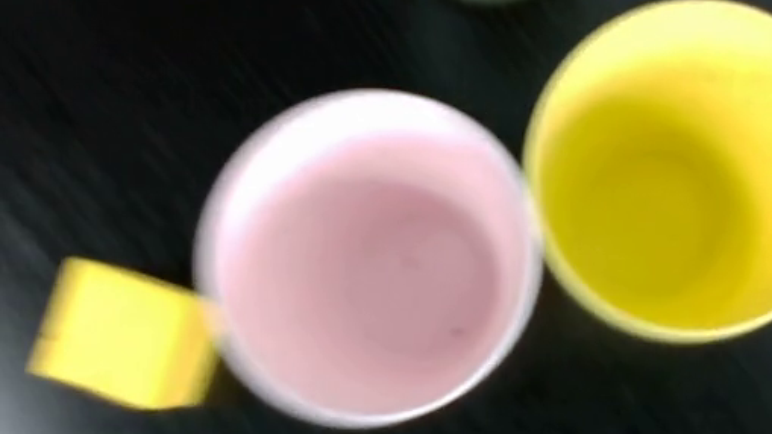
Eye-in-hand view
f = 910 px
The estimated width of the yellow block located at (x=126, y=339) is 0.036 m.
The longest side of the yellow block located at (x=126, y=339) is approximately 0.058 m.
Judging by eye, the yellow cup located at (x=695, y=141) is 0.292 m from the camera.
From where the picture was taken, the pink cup located at (x=369, y=249) is about 0.291 m away.
